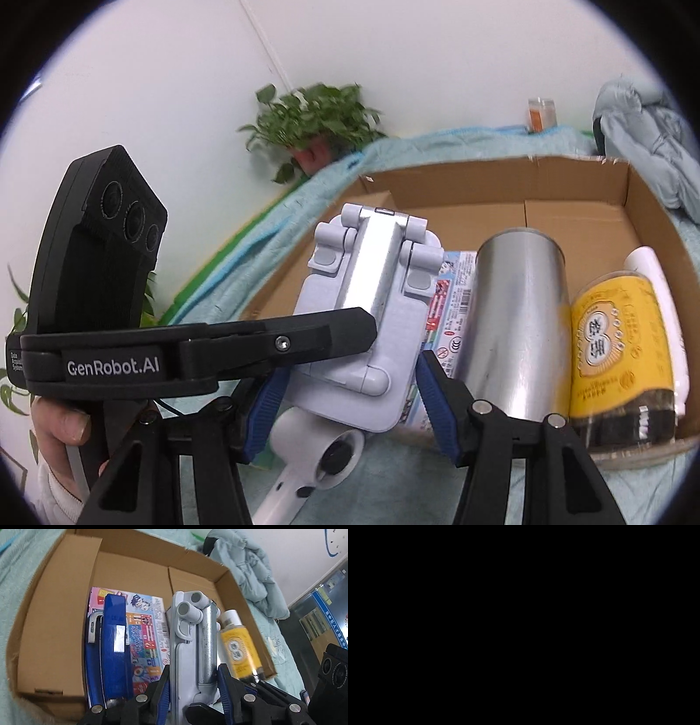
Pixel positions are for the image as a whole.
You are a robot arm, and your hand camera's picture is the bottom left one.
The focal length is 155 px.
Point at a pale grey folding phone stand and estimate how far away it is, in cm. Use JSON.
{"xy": [188, 654], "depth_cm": 11.2}
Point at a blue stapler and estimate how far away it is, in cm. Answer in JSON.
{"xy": [113, 645], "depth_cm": 14.0}
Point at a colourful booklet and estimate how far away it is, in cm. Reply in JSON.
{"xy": [148, 634], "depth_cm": 22.2}
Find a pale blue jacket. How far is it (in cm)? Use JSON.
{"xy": [251, 569], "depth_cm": 56.9}
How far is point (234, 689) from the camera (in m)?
0.086
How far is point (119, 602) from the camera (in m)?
0.160
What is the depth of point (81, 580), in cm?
16.2
